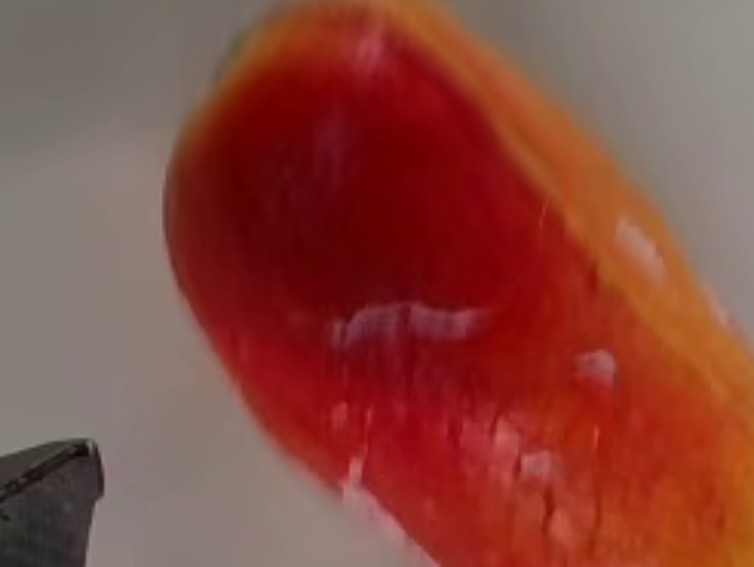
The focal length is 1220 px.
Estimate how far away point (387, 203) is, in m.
0.12
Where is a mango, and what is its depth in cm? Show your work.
Pixel: (510, 491)
Edge pixels: (391, 525), (663, 221)
Span in pixels = √((663 - 391)² + (525 - 221)²) = 408 px
True span ≈ 4.6 cm
Depth = focal length × true span / span in pixels = 1220 × 4.6 / 408 = 13.8 cm
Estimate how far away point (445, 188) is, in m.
0.12
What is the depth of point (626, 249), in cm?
12.9
